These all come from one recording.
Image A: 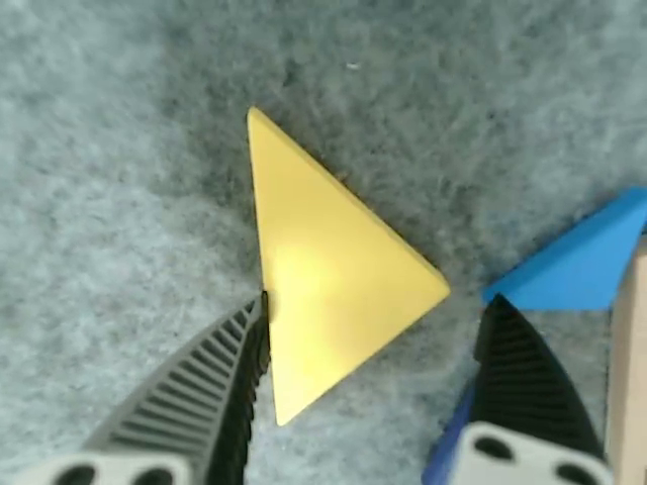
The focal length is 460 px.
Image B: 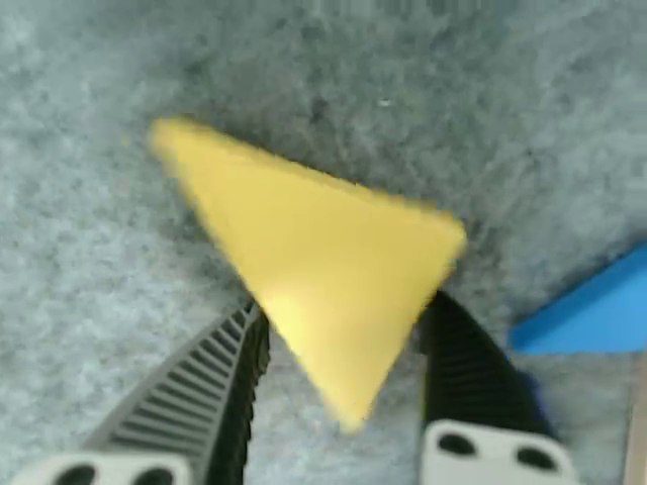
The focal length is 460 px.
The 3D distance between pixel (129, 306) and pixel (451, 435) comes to 2.9 in.
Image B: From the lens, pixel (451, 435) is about 3.0 in away.
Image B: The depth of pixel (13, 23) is 3.1 in.
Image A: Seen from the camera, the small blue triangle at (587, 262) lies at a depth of 4.7 in.
